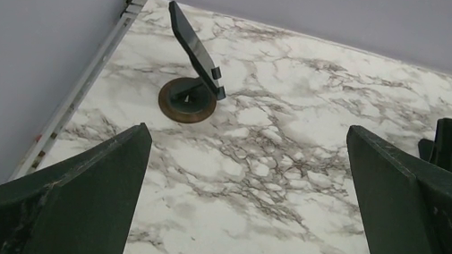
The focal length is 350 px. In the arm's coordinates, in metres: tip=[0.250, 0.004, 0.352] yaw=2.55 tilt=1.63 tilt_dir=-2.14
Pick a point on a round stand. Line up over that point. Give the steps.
Round stand: pixel (187, 100)
Going straight down, the gripper lands: below the picture
Gap right in the picture ≈ -0.048 m
Gap up in the picture ≈ 0.287 m
Picture right, in the arm's axes = (cos(yaw), sin(yaw)) = (cos(2.55), sin(2.55)) = (-0.830, 0.558)
Picture up, in the arm's axes = (-sin(yaw), cos(yaw)) = (-0.558, -0.830)
Move = gap right * picture right + gap up * picture up = -0.048 * (-0.830, 0.558) + 0.287 * (-0.558, -0.830) = (-0.120, -0.265) m
Target = tip + move = (0.250, 0.004) + (-0.120, -0.265) = (0.130, -0.261) m
Length of the move = sqrt((-0.120)^2 + (-0.265)^2) = 0.291 m
Lined up before moving (within 0.02 m)? 0.291 >= 0.02, so no
